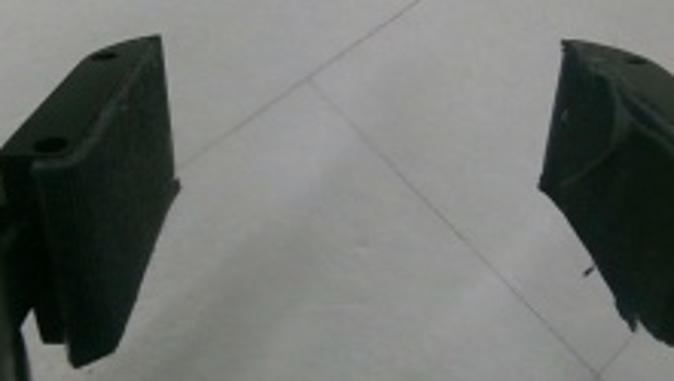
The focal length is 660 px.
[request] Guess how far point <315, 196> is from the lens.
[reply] Estimated at 152mm.
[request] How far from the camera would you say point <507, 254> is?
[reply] That's 150mm.
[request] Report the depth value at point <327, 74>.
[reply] Maybe 166mm.
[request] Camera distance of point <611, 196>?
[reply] Roughly 96mm from the viewpoint.
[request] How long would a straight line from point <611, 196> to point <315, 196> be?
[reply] I'd say 72mm.
